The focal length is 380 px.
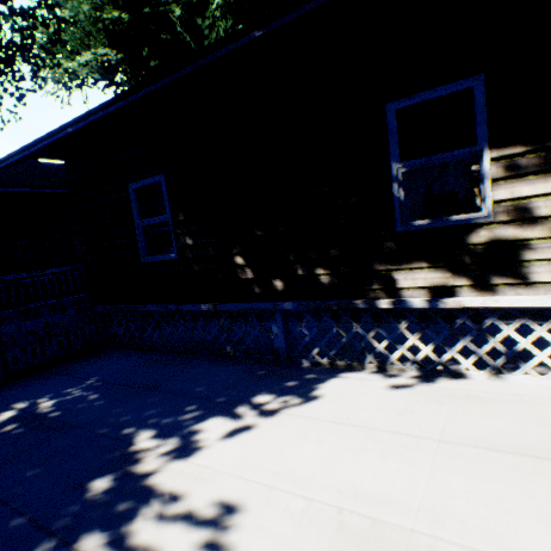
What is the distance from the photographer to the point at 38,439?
450 cm

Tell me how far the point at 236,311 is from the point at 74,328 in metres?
4.21

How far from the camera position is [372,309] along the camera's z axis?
5.57 meters

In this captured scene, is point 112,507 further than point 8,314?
No

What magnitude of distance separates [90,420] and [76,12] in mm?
20940

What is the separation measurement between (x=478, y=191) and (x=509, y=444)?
69.7 meters

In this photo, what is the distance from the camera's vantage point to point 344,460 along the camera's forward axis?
3.56 meters

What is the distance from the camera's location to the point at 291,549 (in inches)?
102

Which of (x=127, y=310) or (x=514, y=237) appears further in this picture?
(x=127, y=310)

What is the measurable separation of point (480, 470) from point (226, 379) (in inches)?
142

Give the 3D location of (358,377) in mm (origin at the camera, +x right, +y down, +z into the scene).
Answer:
(1136, 1457, 5491)

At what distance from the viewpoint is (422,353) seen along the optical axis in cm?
535

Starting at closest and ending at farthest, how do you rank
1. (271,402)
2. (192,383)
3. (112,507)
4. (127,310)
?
(112,507), (271,402), (192,383), (127,310)

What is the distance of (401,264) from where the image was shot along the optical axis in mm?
5225

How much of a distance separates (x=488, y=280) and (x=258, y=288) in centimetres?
321

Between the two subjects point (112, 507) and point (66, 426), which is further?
point (66, 426)

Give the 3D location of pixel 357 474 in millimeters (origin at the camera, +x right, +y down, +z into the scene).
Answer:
(692, 1739, 3354)

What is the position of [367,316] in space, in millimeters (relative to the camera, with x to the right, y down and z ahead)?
(1290, 610, 5634)

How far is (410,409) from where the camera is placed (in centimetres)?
442

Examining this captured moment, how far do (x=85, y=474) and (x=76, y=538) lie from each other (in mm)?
951

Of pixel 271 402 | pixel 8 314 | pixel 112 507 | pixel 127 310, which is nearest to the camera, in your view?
pixel 112 507

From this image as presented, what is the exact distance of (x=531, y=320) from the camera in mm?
4732

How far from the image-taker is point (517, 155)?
4.48 metres
